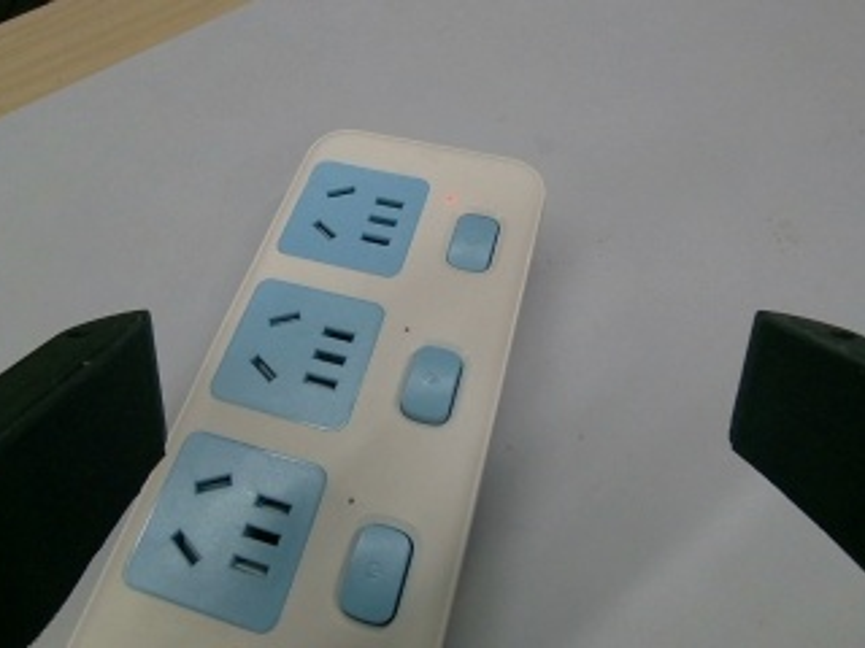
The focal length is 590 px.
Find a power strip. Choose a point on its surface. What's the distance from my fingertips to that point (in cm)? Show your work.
Where the fingertips would meet: at (458, 334), depth ≈ 11.2 cm
Power strip: at (293, 546), depth ≈ 11.9 cm
Ahead = object depth - fingertip depth = 11.9 - 11.2 = 0.7 cm
Right of the fingertips ≈ -3.3 cm
Down from the fingertips ≈ 4.3 cm
Distance = √(ahead² + right² + down²) = √(0.7² + (-3.3)² + 4.3²) = 5.5 cm
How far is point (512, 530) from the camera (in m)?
0.15
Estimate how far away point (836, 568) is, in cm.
13.9
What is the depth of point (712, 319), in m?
0.17
